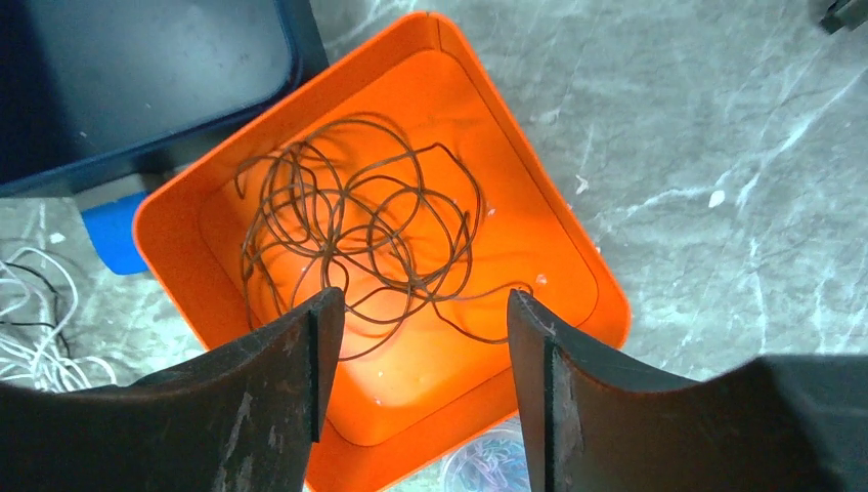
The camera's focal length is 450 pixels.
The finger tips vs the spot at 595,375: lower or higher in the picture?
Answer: In the picture, the finger tips appear higher than the spot at 595,375.
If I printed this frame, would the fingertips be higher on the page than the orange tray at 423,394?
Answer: Yes.
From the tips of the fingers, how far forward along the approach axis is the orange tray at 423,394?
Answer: 0.023 meters ahead.
